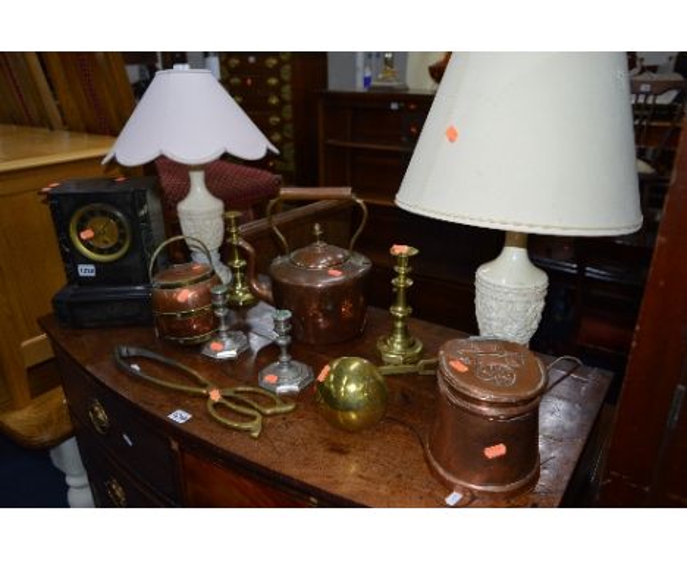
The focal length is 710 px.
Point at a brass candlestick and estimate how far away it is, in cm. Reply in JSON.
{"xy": [400, 313], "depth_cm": 128.4}
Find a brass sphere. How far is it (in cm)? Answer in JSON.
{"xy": [351, 394], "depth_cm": 108.6}
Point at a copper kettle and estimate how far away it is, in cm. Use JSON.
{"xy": [316, 278], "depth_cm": 124.9}
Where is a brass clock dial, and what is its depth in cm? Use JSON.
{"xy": [100, 232], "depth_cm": 143.1}
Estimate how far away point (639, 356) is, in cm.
88.8
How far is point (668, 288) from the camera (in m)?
0.852
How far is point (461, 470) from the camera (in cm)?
99.7
